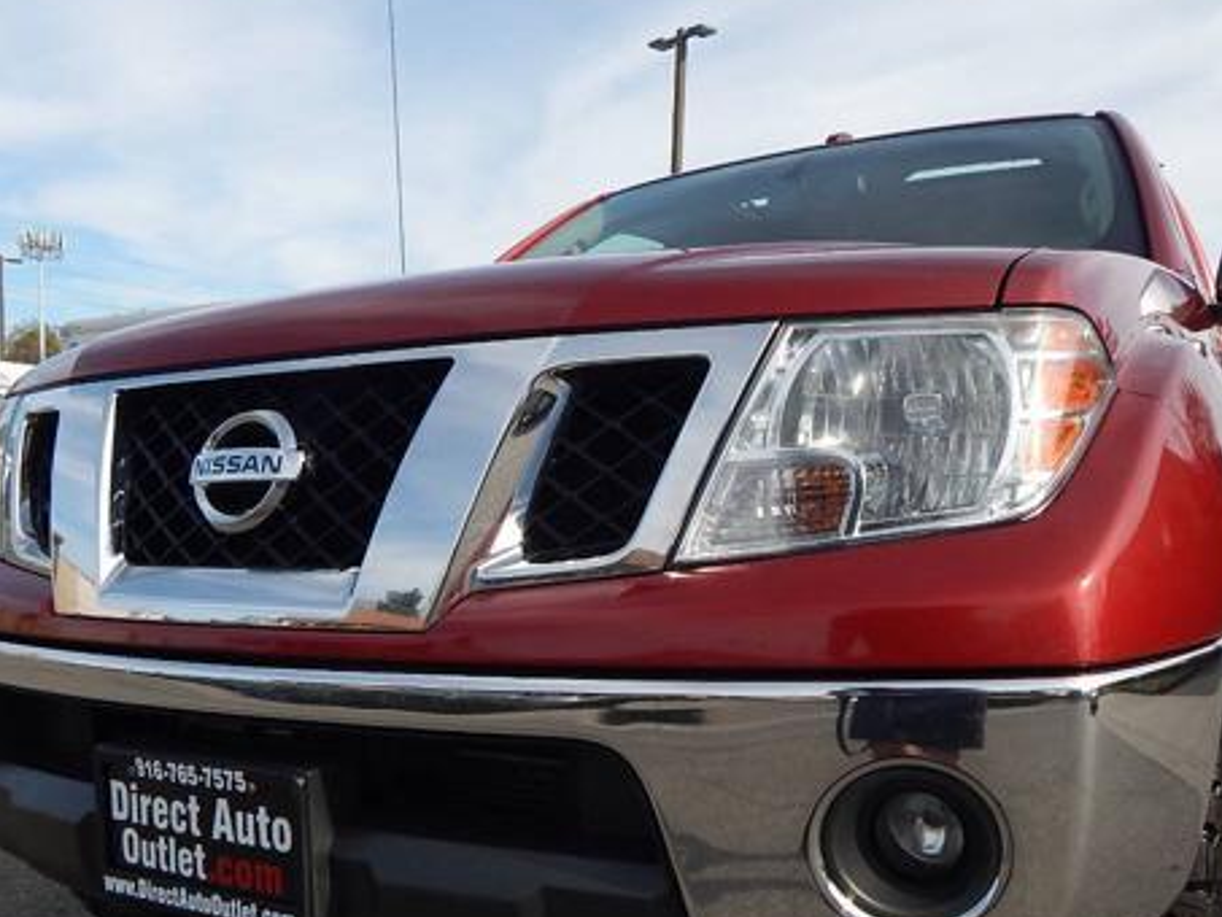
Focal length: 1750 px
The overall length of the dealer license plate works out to 0.3 m.
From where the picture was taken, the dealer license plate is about 2.3 m away.
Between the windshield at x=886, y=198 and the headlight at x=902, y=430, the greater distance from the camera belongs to the windshield.
